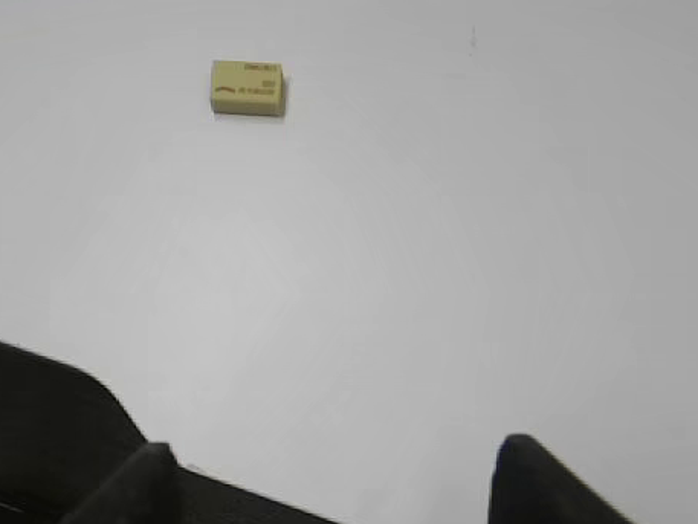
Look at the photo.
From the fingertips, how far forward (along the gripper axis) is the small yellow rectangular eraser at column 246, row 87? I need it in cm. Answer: 25.7 cm
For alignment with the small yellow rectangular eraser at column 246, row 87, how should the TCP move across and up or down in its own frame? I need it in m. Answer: left: 0.037 m, up: 0.036 m
